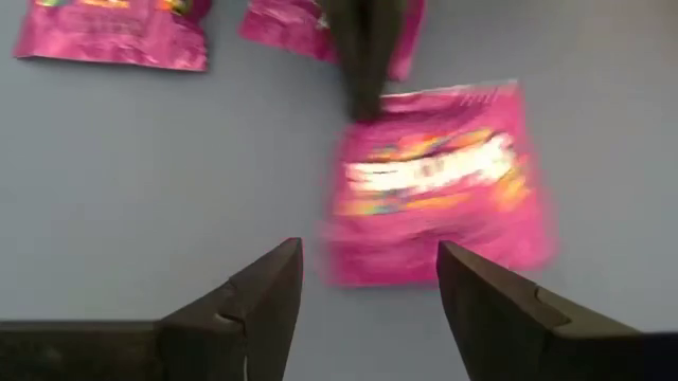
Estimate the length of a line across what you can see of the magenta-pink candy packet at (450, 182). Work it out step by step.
True span: about 7.9 cm
Edge pixels: (332, 198), (536, 172)
Span in the image = sqrt((536 - 332)^2 + (198 - 172)^2) = 206 px
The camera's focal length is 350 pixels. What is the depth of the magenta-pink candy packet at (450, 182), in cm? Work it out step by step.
Distance from the camera = focal length * true span / span in the image = 350 * 7.9 / 206 = 13.4 cm
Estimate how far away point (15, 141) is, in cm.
13.7
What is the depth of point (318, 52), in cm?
14.1
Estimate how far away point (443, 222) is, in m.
0.13
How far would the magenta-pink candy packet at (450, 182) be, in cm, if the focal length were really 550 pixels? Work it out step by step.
Distance from the camera = focal length * true span / span in the image = 550 * 7.9 / 206 = 21.1 cm
